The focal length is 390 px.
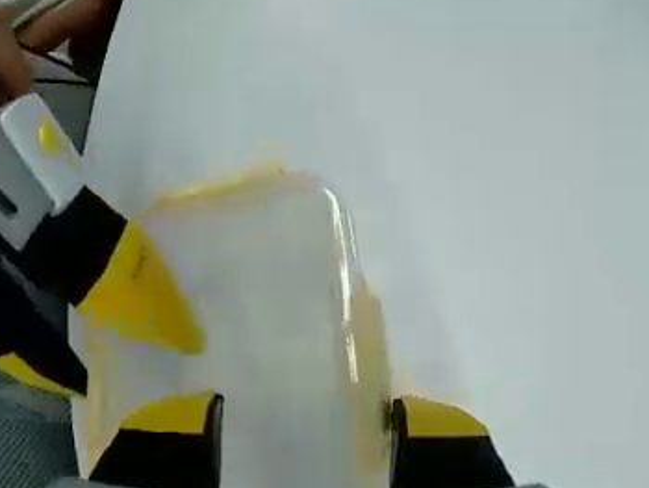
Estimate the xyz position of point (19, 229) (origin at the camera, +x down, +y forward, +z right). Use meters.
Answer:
(-0.002, 0.082, -0.082)

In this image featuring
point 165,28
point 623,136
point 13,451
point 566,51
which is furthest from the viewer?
point 165,28

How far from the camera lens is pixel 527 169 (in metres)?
0.22

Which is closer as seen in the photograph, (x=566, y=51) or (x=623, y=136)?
(x=623, y=136)

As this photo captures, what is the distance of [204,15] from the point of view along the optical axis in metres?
0.34

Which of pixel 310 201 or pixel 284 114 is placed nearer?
pixel 310 201

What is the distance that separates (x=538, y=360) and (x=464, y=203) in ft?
0.32

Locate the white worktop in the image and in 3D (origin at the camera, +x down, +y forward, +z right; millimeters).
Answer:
(538, 143), at (-61, 220, 140)

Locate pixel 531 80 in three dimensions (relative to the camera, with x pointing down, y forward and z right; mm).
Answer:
(-115, 240, 154)

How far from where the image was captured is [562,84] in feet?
0.77

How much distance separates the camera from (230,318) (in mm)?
215

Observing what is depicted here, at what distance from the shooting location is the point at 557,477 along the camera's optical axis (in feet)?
0.49

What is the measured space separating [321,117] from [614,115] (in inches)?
8.66

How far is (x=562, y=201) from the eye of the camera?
0.668 feet

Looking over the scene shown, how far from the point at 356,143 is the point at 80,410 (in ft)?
0.84

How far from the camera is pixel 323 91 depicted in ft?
0.88

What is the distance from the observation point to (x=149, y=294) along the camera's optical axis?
4.16 inches

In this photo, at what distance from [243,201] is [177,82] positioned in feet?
0.49

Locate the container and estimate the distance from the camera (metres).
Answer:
[251,368], 0.201 metres
